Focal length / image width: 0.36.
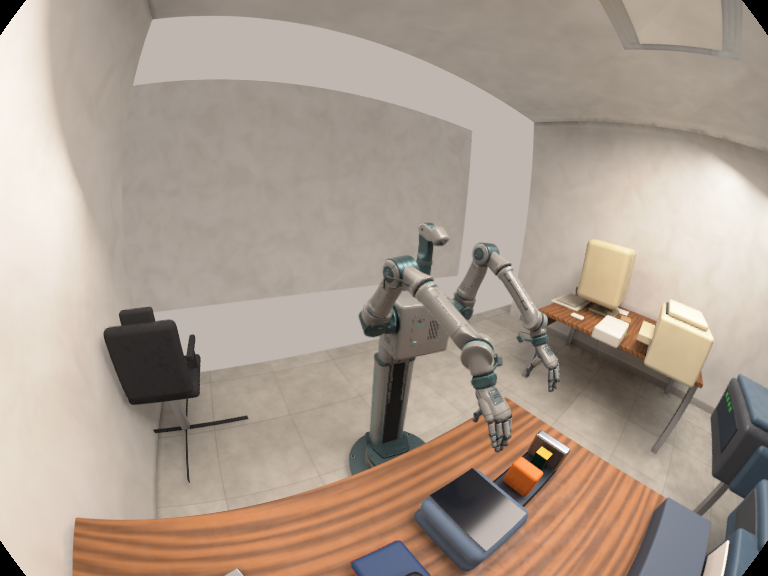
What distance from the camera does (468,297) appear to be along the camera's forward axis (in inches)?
44.68

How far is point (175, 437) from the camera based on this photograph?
4.465 feet

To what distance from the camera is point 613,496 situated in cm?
51.8

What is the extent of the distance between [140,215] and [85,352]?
9.898 feet

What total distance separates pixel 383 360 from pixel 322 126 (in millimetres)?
3742

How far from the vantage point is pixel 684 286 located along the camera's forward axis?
1757mm

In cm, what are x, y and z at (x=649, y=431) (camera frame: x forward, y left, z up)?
(144.6, -243.7, -131.7)

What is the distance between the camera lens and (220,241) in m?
3.394

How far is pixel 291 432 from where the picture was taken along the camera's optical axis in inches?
66.27

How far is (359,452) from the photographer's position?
5.061 ft

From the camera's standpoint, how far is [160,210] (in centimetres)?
277.7

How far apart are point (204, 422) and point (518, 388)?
2700 millimetres

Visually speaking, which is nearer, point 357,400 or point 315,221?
point 357,400

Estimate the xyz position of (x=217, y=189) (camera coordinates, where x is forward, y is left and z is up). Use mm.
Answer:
(3149, 2276, 1346)

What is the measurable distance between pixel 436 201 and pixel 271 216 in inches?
123.26

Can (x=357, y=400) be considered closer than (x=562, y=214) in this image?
Yes

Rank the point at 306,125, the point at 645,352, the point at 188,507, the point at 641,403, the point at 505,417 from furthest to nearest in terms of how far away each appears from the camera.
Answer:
1. the point at 306,125
2. the point at 641,403
3. the point at 645,352
4. the point at 188,507
5. the point at 505,417

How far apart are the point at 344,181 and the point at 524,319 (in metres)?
3.857

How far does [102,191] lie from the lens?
90.0cm

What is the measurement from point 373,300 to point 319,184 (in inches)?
138.37

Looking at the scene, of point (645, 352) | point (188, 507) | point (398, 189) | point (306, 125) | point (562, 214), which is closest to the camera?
point (188, 507)

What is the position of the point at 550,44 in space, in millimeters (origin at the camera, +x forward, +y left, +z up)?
(1255, -1279, 1870)

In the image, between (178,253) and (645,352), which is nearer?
(645,352)
